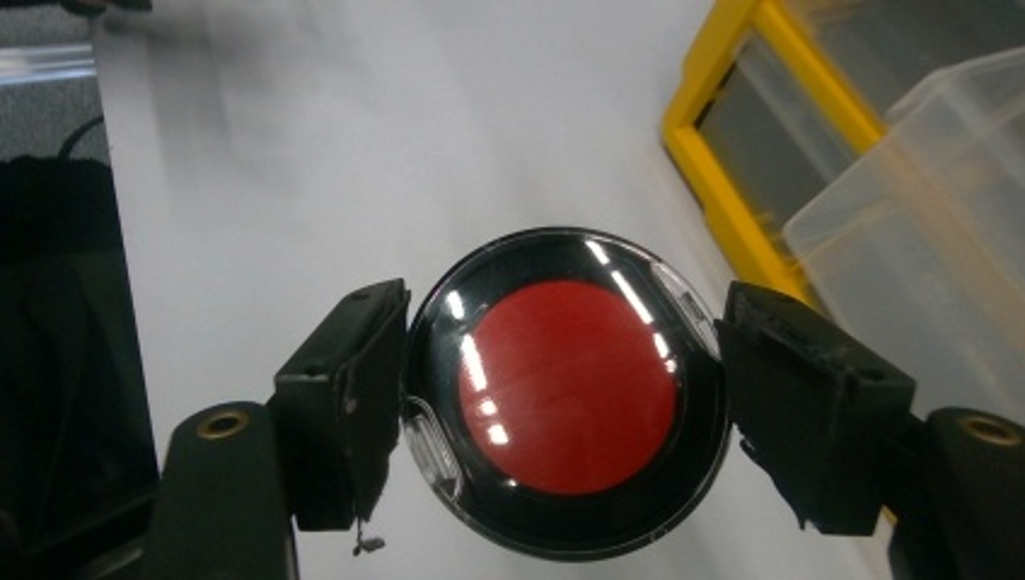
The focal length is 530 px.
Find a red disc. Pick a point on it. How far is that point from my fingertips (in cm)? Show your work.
Where the fingertips would meet: pixel (553, 320), depth ≈ 11.2 cm
Red disc: pixel (566, 380), depth ≈ 8.4 cm
Ahead = object depth - fingertip depth = 8.4 - 11.2 = -2.8 cm
Right of the fingertips ≈ 0.0 cm
Down from the fingertips ≈ 0.8 cm
Total distance = sqrt(ahead^2 + right^2 + down^2) = sqrt((-2.8)^2 + 0.0^2 + 0.8^2) = 2.9 cm
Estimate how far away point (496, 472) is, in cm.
7.9
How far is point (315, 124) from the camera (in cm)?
34.0
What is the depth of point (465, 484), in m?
0.080
